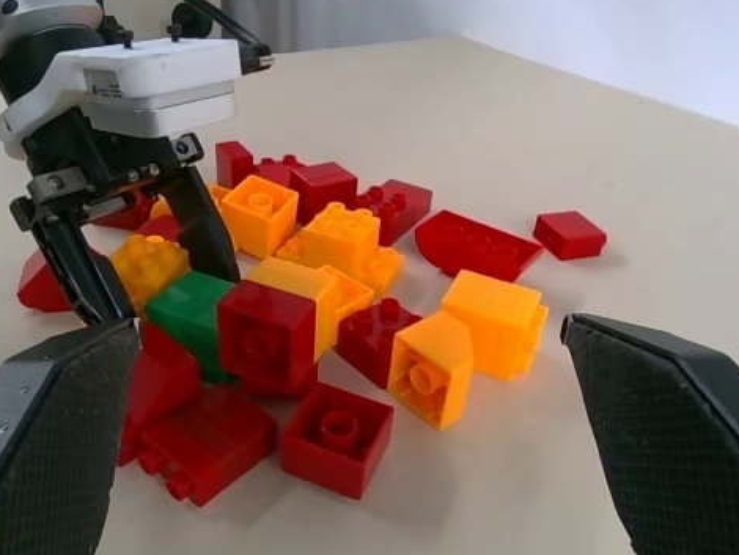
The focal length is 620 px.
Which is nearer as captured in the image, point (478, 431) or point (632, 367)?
point (632, 367)

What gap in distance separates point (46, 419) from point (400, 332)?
0.18 m

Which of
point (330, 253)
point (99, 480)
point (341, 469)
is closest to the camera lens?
point (99, 480)

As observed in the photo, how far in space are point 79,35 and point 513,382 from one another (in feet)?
0.74

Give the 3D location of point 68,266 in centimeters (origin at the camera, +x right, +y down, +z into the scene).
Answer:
(-11.4, -0.4, 22.7)

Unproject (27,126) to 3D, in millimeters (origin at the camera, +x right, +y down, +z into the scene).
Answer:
(-127, -56, 224)

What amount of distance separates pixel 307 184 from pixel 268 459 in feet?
0.57

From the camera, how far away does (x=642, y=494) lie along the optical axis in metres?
0.08

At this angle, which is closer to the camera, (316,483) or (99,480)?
(99,480)

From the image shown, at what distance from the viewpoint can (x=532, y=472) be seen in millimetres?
226

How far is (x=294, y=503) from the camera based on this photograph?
0.21 meters

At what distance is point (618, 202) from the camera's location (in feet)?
1.41

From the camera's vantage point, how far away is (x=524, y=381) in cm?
26.7

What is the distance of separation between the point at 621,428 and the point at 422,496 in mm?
139

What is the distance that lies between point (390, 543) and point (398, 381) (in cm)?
6.5

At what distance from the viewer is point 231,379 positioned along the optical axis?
0.786ft

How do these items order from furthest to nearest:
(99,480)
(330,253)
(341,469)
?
1. (330,253)
2. (341,469)
3. (99,480)

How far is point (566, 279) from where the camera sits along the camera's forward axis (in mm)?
344

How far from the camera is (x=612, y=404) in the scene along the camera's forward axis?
9.0cm

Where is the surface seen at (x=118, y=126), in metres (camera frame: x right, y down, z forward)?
(-0.083, -0.050, 0.202)

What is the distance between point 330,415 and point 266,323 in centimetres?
3.9

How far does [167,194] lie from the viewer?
27.5 cm
